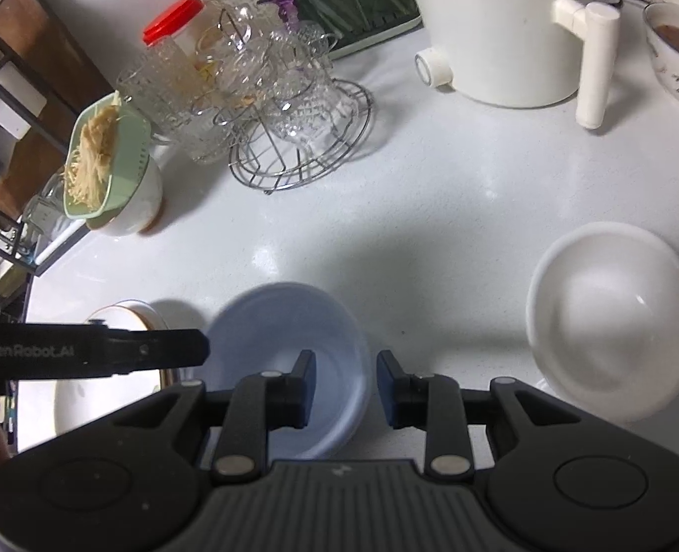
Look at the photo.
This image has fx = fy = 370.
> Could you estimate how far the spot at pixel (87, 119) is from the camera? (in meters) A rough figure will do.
It's roughly 0.34 m from the lens.
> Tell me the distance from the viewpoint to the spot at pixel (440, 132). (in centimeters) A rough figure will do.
I'd estimate 31 cm.
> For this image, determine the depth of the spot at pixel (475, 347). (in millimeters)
Approximately 230 mm.
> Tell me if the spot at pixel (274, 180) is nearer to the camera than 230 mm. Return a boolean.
false
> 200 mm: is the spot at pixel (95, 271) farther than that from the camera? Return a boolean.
true
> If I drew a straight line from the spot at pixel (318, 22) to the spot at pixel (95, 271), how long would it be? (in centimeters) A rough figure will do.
approx 44 cm
